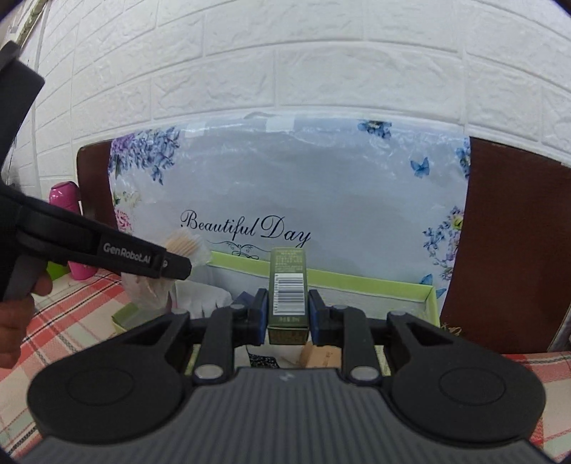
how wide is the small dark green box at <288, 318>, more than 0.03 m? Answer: no
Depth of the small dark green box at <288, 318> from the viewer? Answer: about 123 mm
